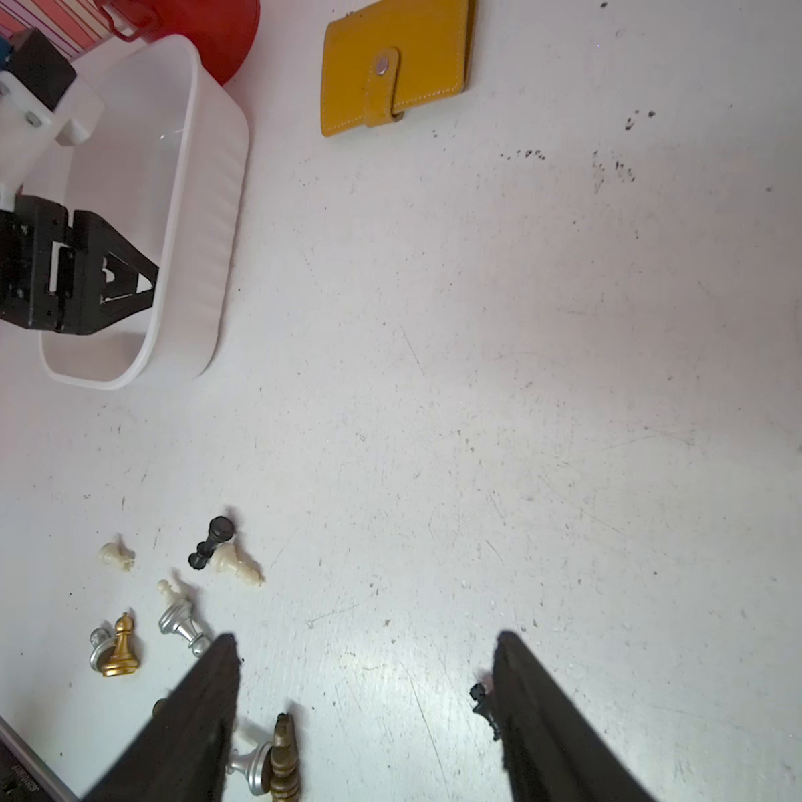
Query: Is 'go right' good advice for getting the gripper to the gold pawn at (120, 663), judging by the camera view?
Result: no
Query: For the black pawn at (218, 527) to be kept by the crop, which half of the frame should be trimmed off, left or right?
Result: right
